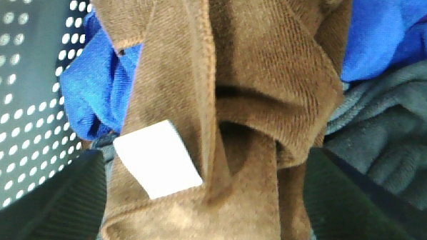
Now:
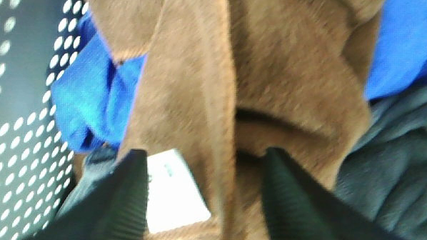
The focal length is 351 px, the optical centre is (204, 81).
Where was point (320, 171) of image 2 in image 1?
[296, 136]
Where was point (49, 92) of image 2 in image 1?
[58, 83]
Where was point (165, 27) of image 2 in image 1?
[158, 16]
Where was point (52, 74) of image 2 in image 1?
[61, 67]
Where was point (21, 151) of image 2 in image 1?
[33, 136]
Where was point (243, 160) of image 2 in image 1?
[231, 132]
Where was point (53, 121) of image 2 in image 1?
[62, 111]
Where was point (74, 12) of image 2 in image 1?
[80, 10]
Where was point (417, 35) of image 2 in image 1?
[387, 20]
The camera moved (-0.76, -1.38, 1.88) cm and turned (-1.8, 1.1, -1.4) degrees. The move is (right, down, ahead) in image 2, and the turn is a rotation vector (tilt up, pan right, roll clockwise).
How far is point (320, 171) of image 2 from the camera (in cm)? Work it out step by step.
Match in image 1: (296, 136)
Lens distortion: small
Corrected for the turn = (296, 136) rotated by (1.8, -1.1, 1.4) degrees = (287, 127)
Shift in y = 127 − 171 = -44 px
Pixels from centre = 127 − 81 = 46 px
Depth = (focal length × move down − pixels from centre × move ahead) ÷ shift = (351 × (-1.38) − 46 × 1.88) ÷ (-44) = (-484.38 − 86.48) ÷ (-44) = -570.86 ÷ (-44) = 13.0 cm
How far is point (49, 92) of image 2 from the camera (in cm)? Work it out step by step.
Match in image 1: (58, 83)
Lens distortion: small
Corrected for the turn = (58, 83) rotated by (1.8, -1.1, 1.4) degrees = (50, 68)
Shift in y = 68 − 92 = -24 px
Pixels from centre = 68 − 81 = -13 px
Depth = (focal length × move down − pixels from centre × move ahead) ÷ shift = (351 × (-1.38) − (-13) × 1.88) ÷ (-24) = (-484.38 − (-24.44)) ÷ (-24) = -459.94 ÷ (-24) = 19.2 cm
